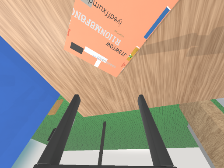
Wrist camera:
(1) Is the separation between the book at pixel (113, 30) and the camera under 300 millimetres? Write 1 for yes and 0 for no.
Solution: 1
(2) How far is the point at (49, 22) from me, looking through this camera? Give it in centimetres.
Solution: ~16.9 centimetres
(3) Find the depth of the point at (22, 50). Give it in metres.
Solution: ~0.208 metres
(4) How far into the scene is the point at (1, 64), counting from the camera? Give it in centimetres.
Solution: ~38.0 centimetres
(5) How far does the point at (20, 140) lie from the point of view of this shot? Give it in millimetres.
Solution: ~384 millimetres
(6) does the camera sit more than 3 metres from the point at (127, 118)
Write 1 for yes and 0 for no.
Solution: 0
